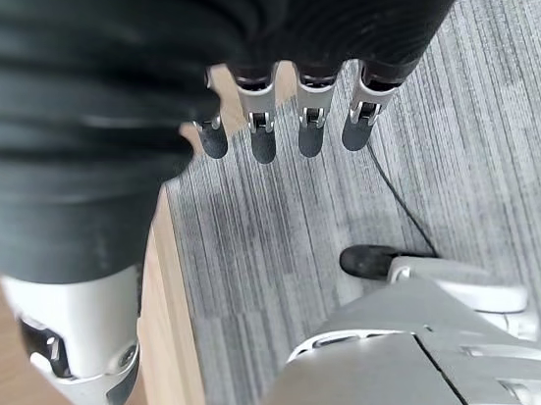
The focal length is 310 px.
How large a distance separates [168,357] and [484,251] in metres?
0.665

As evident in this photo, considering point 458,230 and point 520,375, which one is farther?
point 458,230

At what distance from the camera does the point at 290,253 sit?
65.9 centimetres

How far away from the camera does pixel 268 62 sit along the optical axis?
3.35 inches

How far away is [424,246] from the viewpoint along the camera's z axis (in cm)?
58.0

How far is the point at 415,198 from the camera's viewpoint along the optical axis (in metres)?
0.596

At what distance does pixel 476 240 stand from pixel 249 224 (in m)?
0.431

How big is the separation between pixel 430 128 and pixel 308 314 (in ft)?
1.404

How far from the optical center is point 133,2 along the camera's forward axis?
4.2cm

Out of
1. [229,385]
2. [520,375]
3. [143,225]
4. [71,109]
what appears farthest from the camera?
[229,385]

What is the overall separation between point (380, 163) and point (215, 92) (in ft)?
1.966

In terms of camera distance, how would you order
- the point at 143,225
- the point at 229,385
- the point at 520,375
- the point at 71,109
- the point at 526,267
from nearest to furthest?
the point at 71,109 < the point at 143,225 < the point at 520,375 < the point at 526,267 < the point at 229,385

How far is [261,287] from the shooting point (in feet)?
2.213

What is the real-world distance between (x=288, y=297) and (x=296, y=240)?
0.406ft

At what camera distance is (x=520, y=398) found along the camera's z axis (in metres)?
0.092

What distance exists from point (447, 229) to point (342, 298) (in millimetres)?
229

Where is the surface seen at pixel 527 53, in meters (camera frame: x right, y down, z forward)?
(0.441, -0.255, 0.569)

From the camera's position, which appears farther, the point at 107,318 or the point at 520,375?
the point at 520,375

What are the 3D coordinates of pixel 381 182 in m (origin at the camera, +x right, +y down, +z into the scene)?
(0.214, -0.037, 0.616)

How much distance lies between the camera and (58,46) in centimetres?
3.9

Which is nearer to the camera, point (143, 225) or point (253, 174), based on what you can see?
point (143, 225)

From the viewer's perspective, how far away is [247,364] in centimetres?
66.7

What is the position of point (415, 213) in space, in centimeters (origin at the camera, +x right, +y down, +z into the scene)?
(27.0, 2.1, 59.3)
